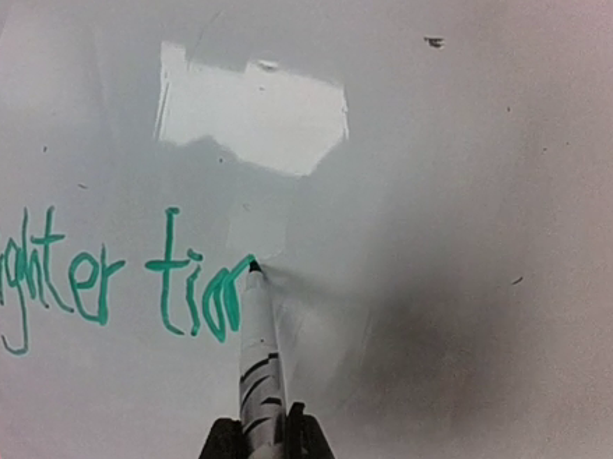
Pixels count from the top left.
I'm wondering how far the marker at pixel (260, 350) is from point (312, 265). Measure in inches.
1.3 in
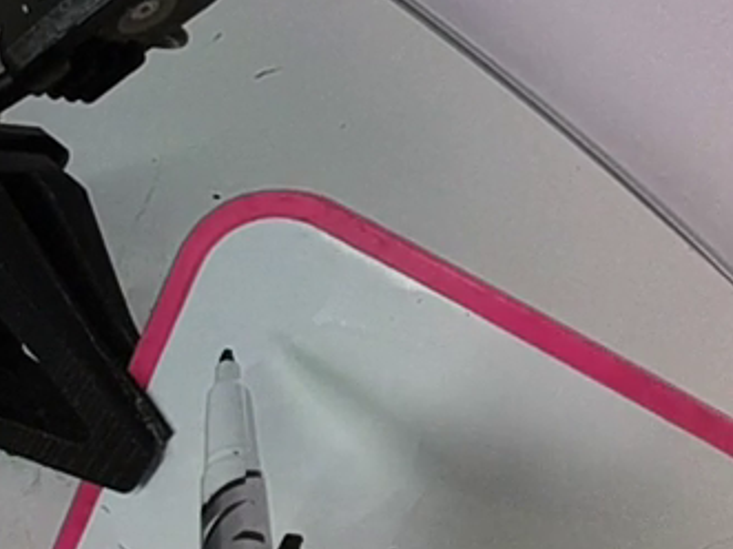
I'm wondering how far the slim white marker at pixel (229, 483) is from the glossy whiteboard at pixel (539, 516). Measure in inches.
2.8 in
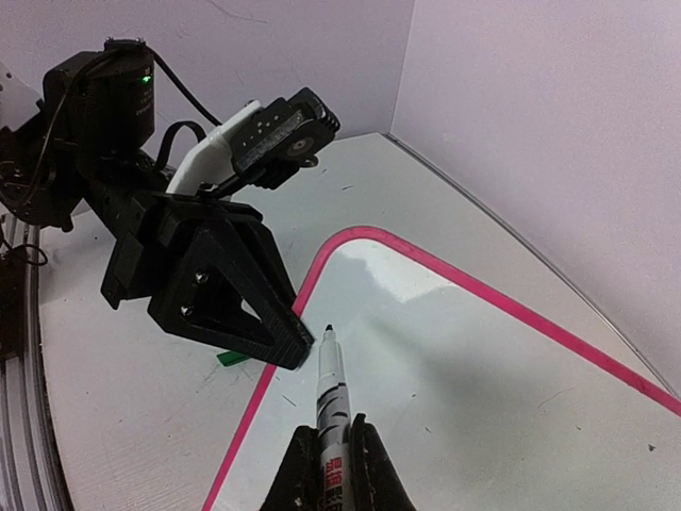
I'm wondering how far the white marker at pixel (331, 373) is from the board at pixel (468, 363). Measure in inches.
2.5 in
